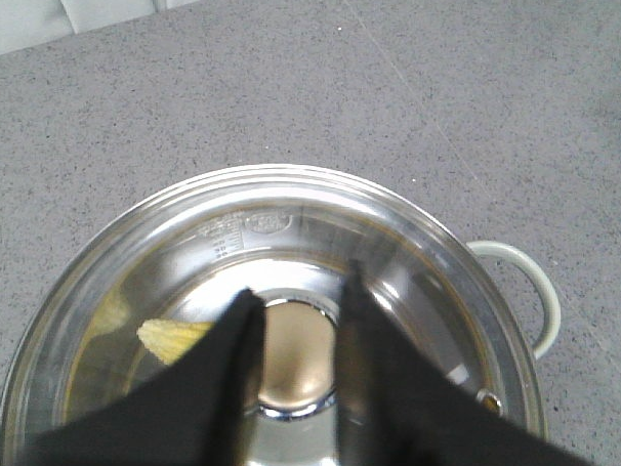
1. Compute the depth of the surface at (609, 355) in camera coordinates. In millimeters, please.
389 millimeters
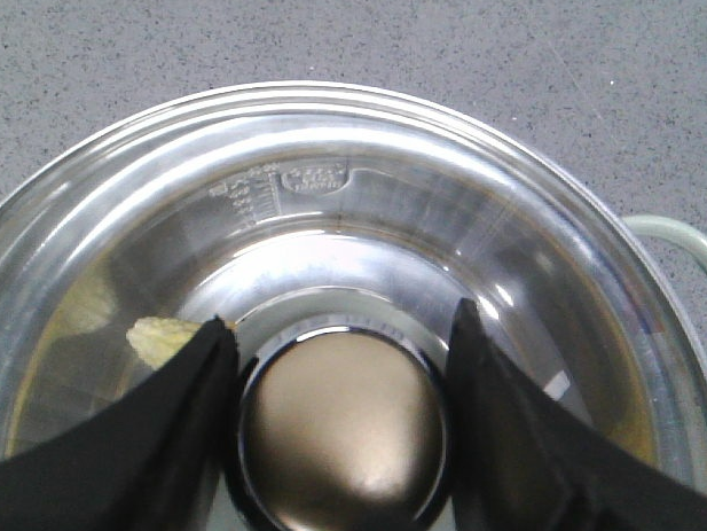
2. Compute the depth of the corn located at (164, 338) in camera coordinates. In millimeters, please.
230 millimeters
